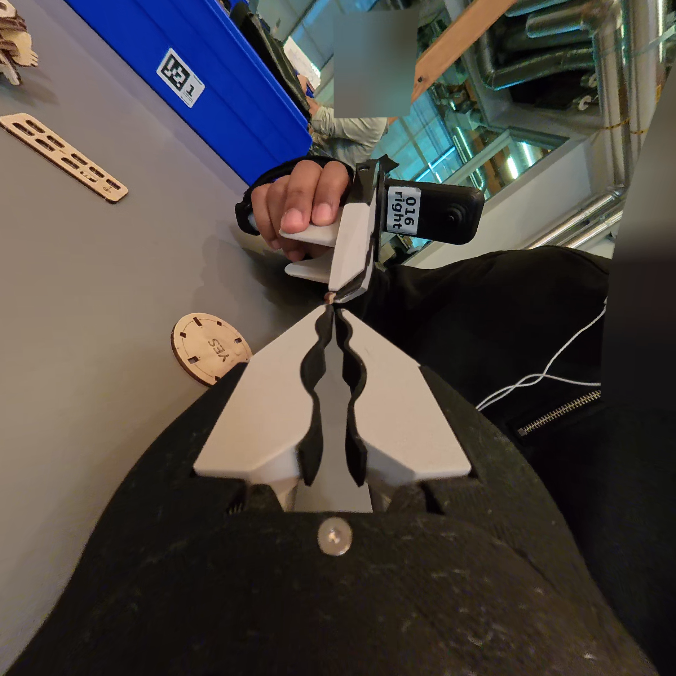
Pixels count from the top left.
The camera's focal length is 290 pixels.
sensor-to-blue bin at pixel 203,78 distance (m) = 0.316
viewer distance to the grey table at pixel 87,254 (m) = 0.145
pixel 629,60 depth from viewpoint (m) = 1.809
